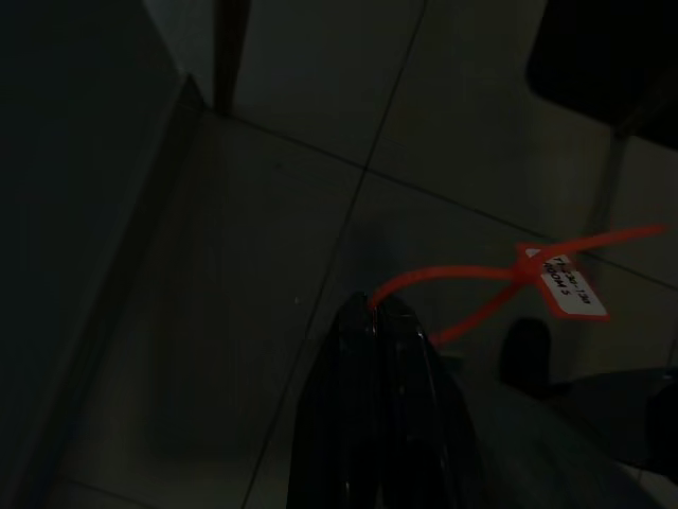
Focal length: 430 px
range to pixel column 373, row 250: 665 mm
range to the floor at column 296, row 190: 660 mm
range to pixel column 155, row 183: 585 mm
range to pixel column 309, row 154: 666 mm
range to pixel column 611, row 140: 724 mm
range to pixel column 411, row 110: 692 mm
